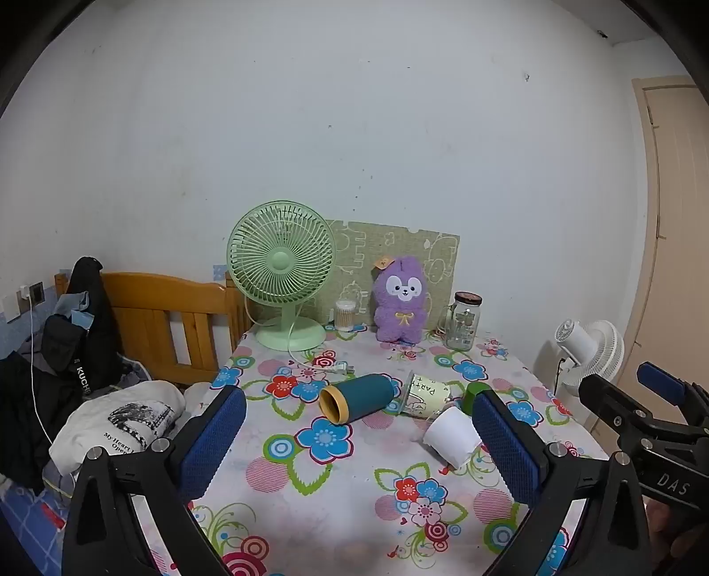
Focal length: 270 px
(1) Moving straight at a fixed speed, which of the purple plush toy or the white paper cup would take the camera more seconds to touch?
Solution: the purple plush toy
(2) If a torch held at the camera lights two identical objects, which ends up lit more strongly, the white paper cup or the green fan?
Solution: the white paper cup
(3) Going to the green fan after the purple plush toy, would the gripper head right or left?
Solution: left
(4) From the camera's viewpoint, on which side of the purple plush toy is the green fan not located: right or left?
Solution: right
